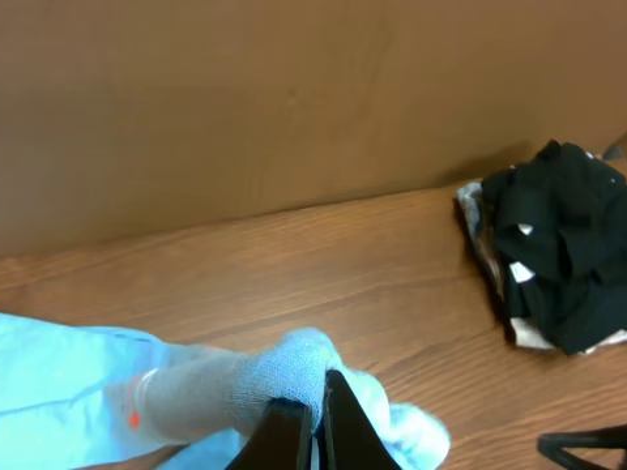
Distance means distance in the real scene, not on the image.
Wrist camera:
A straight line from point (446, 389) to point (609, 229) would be 312 mm long.
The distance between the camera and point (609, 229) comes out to 569 mm.
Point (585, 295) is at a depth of 551 mm.
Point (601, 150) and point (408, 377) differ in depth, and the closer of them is point (408, 377).
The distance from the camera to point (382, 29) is 405 mm.
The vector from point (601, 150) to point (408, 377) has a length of 686 mm.
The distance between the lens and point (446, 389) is 557 mm.
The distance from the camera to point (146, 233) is 597 mm.
